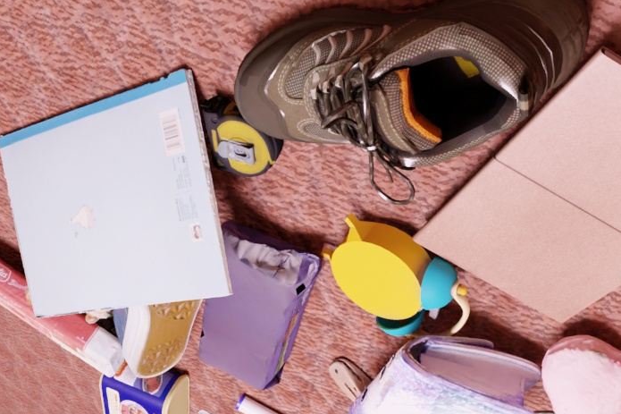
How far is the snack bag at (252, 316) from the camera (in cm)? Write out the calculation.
Opposite edges: (276, 238), (229, 374)
Real size ≈ 13.6 cm
Apparent size = √((276 - 229)² + (374 - 238)²) = 144 px
Focal length ≈ 820 px
Depth = focal length × real size / apparent size = 820 × 13.6 / 144 = 77.4 cm
